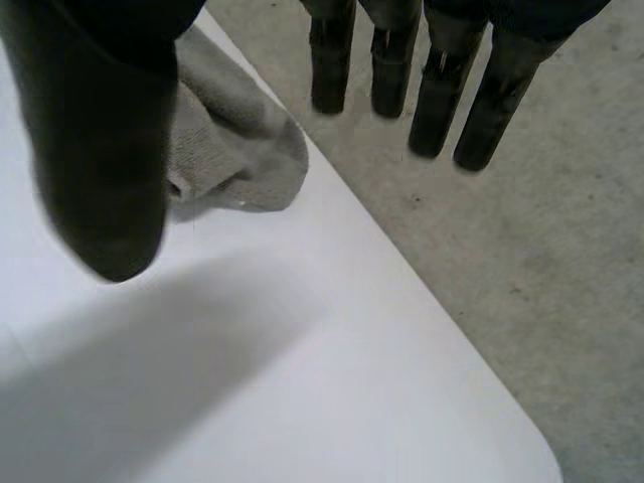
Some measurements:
Estimate the true distance between the surface at (587,206) and the surface at (628,183).

Somewhere around 2.1 inches.

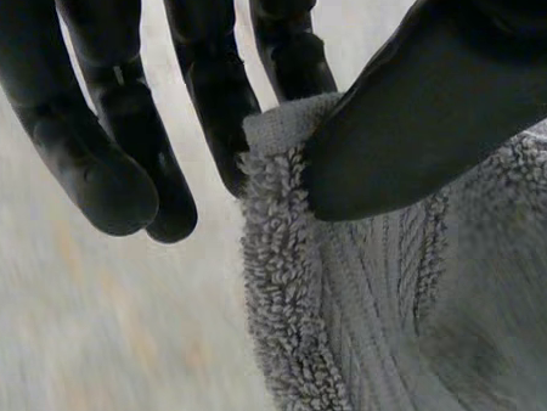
Estimate the true distance between the surface at (80,299) and the surface at (41,213).

Somewhere around 5.0 inches.

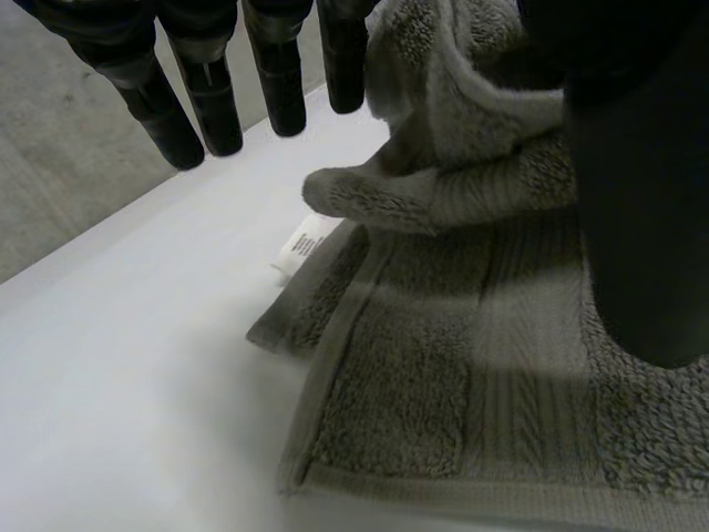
Estimate the true distance between the surface at (16,270) and the surface at (8,411).

Somewhere around 15.1 inches.

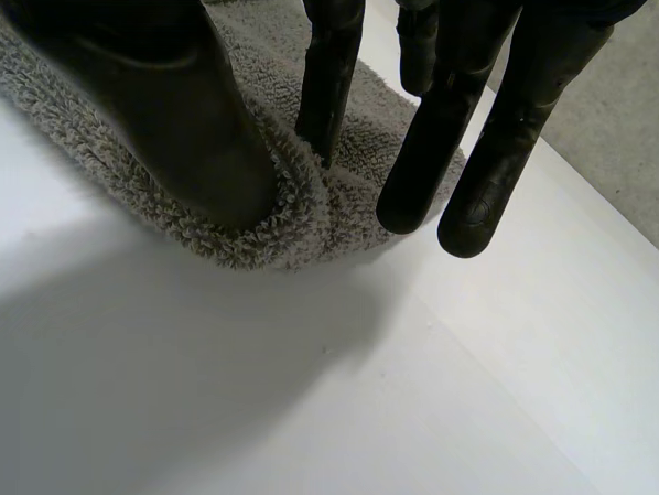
Estimate the true distance between the surface at (506,325) and the surface at (289,416).

Somewhere around 5.7 inches.

